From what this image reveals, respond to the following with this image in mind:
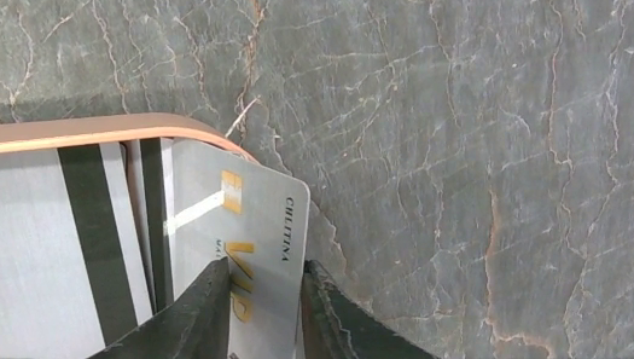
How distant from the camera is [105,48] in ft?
0.563

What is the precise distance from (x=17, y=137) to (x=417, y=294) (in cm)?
17.8

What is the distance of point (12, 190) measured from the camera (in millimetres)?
154

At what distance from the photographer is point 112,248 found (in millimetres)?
172

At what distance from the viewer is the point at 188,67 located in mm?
182

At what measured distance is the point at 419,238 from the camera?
0.769 ft

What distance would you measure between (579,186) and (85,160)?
0.718 ft

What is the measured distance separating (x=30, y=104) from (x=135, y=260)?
63 mm

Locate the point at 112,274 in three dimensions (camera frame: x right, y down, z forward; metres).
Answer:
(-0.071, 0.033, 0.174)

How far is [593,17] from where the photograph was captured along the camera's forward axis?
0.235 meters

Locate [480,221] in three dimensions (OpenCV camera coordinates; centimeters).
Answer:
(7.3, 1.9, 24.3)

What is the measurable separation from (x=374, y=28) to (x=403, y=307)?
123 mm

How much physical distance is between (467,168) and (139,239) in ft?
0.464

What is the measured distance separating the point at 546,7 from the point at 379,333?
18.5 cm

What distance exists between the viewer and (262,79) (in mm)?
192

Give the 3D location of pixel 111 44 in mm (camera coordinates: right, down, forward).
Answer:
(-69, -45, 172)

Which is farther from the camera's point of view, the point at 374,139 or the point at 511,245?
the point at 511,245

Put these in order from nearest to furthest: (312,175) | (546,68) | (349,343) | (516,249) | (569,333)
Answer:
(349,343) → (312,175) → (546,68) → (516,249) → (569,333)

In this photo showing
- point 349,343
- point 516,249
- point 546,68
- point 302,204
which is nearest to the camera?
point 349,343

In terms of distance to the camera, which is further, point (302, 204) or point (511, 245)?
point (511, 245)

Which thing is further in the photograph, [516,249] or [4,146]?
[516,249]

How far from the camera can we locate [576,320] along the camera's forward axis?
281 mm

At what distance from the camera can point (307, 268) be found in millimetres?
132
